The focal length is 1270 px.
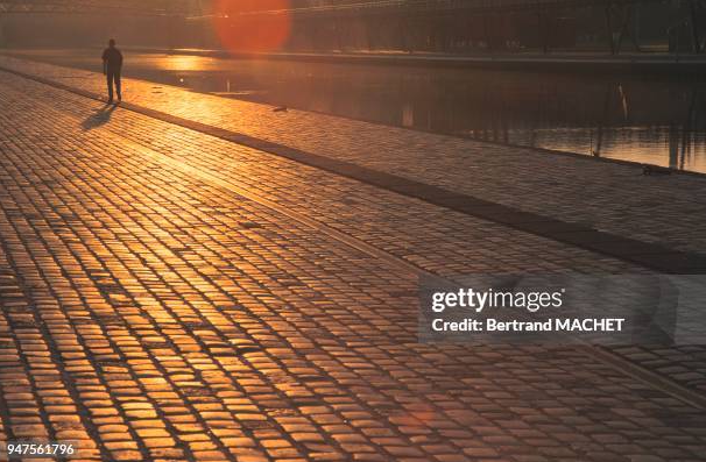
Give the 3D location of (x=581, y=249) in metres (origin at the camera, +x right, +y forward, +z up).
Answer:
(1.94, 10.72, -0.16)

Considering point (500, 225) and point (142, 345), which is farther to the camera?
point (500, 225)

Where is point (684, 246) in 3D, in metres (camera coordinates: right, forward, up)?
(2.82, 10.79, -0.13)

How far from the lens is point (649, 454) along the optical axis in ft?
18.4

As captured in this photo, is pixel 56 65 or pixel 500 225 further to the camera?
pixel 56 65

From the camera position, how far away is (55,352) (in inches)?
289

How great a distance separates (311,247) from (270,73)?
45.1 meters

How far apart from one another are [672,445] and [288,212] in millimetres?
7710

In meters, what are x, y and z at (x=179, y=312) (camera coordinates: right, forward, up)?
(-1.15, 8.42, -0.54)

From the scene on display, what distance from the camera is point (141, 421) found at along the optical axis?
19.9 ft

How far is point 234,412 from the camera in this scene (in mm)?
6218

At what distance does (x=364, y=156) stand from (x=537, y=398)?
12.4 m

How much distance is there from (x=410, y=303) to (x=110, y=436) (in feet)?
10.8

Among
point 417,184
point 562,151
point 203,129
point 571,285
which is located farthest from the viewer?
point 203,129

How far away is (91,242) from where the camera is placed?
36.8 feet

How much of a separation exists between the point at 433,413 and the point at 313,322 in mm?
2044

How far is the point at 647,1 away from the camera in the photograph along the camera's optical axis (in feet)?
190

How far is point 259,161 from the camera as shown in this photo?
18252 millimetres

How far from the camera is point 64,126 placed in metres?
25.3

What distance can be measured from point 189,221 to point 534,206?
11.8ft

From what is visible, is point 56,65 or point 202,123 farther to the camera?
point 56,65

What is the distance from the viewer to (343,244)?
11070mm

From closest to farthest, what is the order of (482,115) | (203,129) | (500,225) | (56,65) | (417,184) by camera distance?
(500,225), (417,184), (203,129), (482,115), (56,65)
